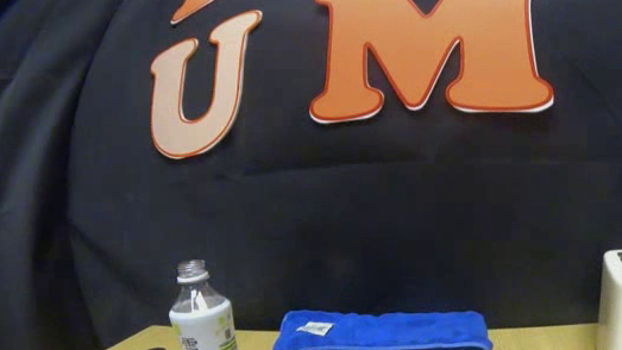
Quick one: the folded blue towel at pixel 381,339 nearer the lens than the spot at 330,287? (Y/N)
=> Y
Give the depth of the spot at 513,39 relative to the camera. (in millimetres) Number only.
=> 517
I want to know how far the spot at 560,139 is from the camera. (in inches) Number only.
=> 19.5
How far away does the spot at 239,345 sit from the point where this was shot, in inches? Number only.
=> 26.6
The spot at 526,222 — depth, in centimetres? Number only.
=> 52.7
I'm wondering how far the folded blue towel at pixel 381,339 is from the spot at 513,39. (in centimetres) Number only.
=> 58.3
